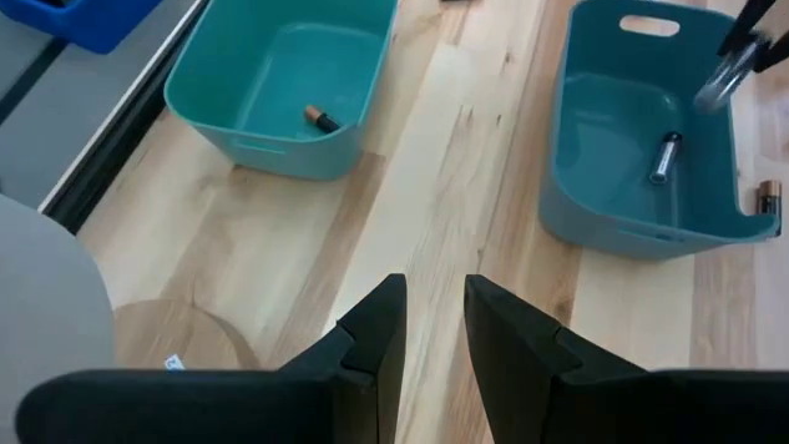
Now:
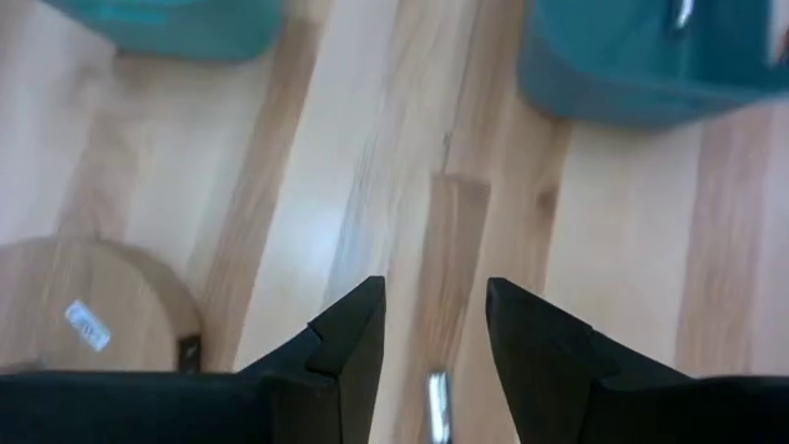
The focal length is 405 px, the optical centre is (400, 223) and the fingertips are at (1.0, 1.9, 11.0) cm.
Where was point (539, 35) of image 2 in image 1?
[554, 180]
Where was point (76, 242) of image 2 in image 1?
[184, 303]
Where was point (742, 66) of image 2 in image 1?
[722, 214]
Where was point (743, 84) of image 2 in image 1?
[724, 227]
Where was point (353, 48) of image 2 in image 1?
[410, 176]
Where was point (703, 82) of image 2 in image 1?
[691, 225]
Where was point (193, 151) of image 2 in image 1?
[277, 247]
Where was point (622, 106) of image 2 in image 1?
[621, 238]
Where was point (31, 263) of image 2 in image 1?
[149, 317]
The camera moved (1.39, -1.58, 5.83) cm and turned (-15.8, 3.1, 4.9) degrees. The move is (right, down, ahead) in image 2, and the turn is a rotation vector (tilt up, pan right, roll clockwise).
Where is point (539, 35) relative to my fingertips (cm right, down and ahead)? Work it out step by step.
In image 1: (554, 180)
Lens distortion: small, but there's too little parallax to triangulate reliably
Depth ≈ 19.4 cm
Right of the camera = (x − centre x) × depth ÷ focal length = (539 − 400) × 19.4 ÷ 405 = 6.7 cm
Down from the camera = (y − centre y) × depth ÷ focal length = (35 − 223) × 19.4 ÷ 405 = -9.0 cm
From the fingertips = (right, down, depth) − fingertips = (6.7, -9.0, 19.4) − (1.0, 1.9, 11.0) = (5.7, -10.9, 8.4) cm
Is that point where the fingertips would close? no
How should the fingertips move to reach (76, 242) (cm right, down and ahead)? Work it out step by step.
In image 1: (184, 303)
Lens distortion: small
Corrected for the turn = (184, 303) rotated by (15.8, -3.1, -4.9) degrees = (163, 210)
Shift in x = 163 − 76 = 87 px
Pixels from centre = 163 − 400 = -237 px
Depth = (focal length × move right − pixels from centre × move ahead) ÷ shift = (405 × 1.39 − (-237) × 5.83) ÷ 87 = (562.95 − (-1381.71)) ÷ 87 = 1944.66 ÷ 87 = 22.4 cm
Right of the camera ≈ -18.2 cm
Down from the camera ≈ 1.1 cm
From the fingertips = (right, down, depth) − fingertips = (-18.2, 1.1, 22.4) − (1.0, 1.9, 11.0) = (-19.2, -0.8, 11.4) cm
Is that point where the fingertips would close? no
